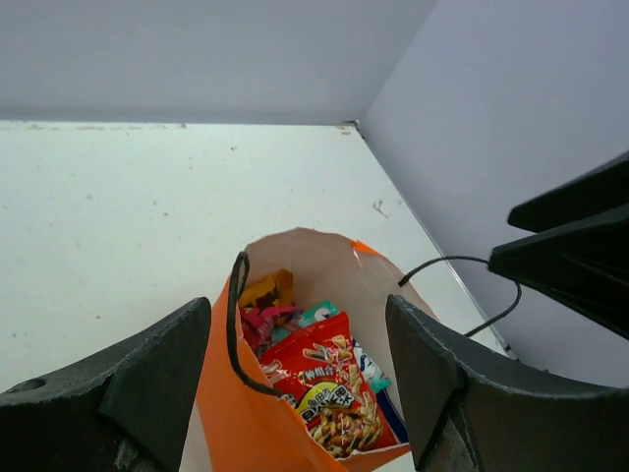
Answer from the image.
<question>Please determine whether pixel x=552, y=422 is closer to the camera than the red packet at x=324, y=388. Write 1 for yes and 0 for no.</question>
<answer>1</answer>
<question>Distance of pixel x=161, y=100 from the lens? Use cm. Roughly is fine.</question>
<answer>69 centimeters.</answer>
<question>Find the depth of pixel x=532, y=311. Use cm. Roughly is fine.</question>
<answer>77 centimeters.</answer>
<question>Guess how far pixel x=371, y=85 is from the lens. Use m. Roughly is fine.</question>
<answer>0.94 meters.</answer>
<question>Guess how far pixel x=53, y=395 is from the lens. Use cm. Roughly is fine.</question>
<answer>6 centimeters.</answer>
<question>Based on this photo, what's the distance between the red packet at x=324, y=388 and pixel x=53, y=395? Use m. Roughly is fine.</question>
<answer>0.28 meters.</answer>
